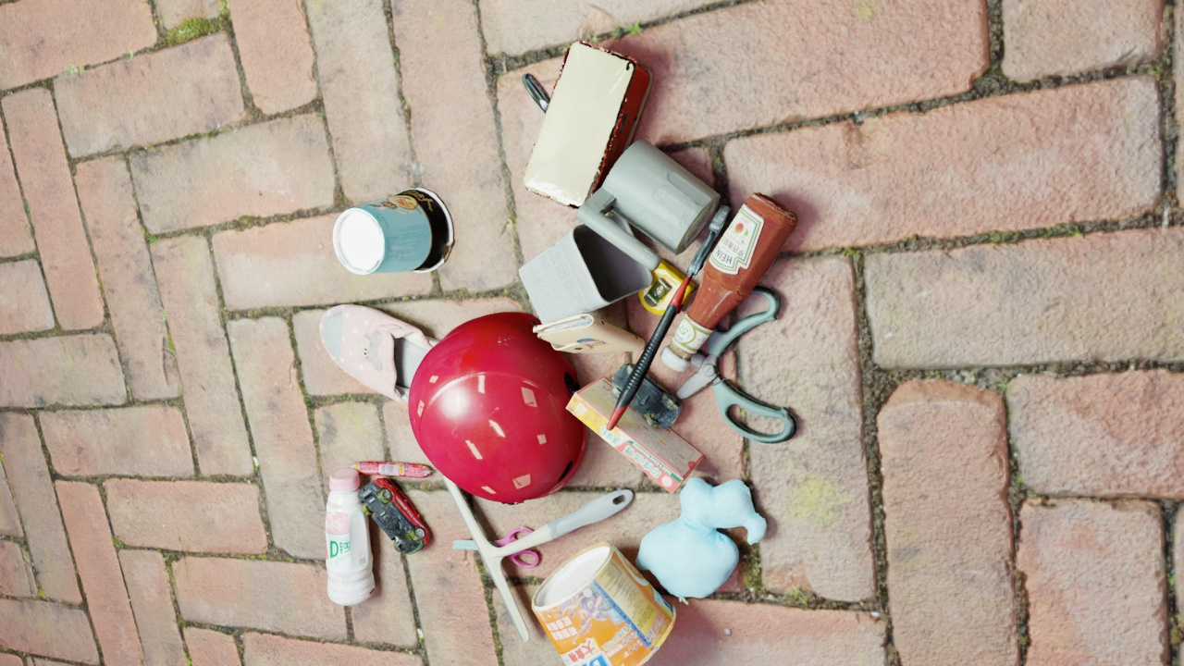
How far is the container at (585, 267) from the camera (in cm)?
95.0
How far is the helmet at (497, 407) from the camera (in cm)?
100.2
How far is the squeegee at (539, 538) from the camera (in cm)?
107.7
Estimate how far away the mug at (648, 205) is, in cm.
89.6
